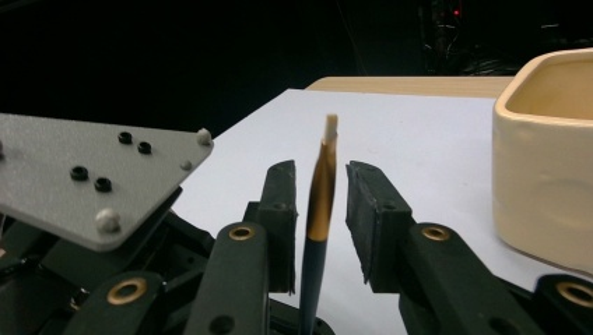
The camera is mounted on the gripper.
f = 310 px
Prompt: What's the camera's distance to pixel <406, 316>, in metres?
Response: 0.070 m.

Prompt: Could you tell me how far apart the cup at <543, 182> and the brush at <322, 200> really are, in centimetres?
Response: 14.5 cm.

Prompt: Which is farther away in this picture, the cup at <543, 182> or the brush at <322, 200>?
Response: The cup.

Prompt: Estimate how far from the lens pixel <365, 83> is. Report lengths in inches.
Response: 23.6 in.

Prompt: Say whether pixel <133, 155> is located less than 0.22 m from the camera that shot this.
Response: Yes.

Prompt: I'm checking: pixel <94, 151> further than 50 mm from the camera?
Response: Yes.

